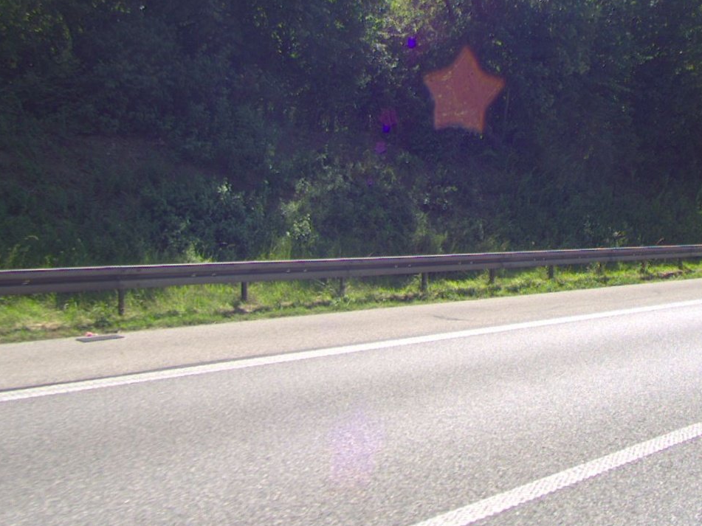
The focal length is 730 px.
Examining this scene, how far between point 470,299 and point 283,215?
19.5ft

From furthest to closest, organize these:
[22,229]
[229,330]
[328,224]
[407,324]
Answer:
[328,224] → [22,229] → [407,324] → [229,330]

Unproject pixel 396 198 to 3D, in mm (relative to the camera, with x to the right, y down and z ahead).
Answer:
(1258, -1736, 20110)

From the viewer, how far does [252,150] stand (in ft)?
63.5

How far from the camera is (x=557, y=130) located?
91.9ft

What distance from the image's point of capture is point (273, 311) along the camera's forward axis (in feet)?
36.6

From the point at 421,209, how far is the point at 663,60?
55.5 ft

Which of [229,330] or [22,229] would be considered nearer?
[229,330]

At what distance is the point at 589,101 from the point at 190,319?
23.4 m

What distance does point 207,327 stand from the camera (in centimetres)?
1000

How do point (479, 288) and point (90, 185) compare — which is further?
point (90, 185)

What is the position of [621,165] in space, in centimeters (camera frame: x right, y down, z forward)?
(1227, -425, 3302)

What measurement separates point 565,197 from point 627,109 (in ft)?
23.5

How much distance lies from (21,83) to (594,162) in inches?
852

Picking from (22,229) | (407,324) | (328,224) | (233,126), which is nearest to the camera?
(407,324)

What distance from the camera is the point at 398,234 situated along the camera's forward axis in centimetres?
1882

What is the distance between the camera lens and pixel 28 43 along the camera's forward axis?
62.8 feet

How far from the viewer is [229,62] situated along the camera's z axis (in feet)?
66.0

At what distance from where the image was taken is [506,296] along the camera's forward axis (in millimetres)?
13845

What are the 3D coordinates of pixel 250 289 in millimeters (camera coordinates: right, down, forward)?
(-1623, 401, 11868)

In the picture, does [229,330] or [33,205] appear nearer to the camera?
[229,330]

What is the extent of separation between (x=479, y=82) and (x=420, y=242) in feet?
32.3

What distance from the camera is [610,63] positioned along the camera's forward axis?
2816 centimetres
